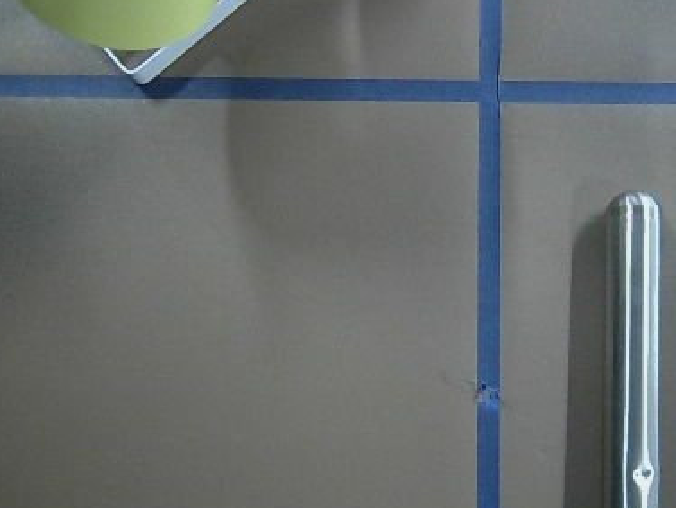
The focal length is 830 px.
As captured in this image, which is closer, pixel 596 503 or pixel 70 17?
pixel 70 17

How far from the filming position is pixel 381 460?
0.354m

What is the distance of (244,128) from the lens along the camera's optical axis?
1.236 ft

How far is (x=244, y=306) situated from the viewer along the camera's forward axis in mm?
367

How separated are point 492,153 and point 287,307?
112mm

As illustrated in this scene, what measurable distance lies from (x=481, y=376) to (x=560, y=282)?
0.175ft

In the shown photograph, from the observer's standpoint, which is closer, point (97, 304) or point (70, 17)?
point (70, 17)

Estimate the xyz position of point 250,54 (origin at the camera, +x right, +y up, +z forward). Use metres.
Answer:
(-0.038, 0.088, 0.381)

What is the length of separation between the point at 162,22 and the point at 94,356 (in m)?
0.153

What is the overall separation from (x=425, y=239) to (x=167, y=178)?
4.56 inches

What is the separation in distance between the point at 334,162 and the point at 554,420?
0.486 feet

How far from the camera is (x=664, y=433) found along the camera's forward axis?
0.345 metres

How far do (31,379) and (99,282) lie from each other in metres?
0.050

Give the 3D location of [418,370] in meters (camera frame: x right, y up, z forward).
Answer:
(0.035, -0.050, 0.357)

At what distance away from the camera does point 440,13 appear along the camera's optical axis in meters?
0.376

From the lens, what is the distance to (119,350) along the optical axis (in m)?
0.369

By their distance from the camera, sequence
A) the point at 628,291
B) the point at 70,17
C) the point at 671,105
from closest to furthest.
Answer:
1. the point at 70,17
2. the point at 628,291
3. the point at 671,105

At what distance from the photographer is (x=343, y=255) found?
0.366 metres

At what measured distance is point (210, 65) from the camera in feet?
1.252

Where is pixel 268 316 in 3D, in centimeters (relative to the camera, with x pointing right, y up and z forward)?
(-3.0, -2.7, 36.5)

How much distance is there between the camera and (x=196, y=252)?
0.371m

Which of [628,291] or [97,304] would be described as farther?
[97,304]

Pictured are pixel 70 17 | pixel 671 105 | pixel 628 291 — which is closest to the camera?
pixel 70 17
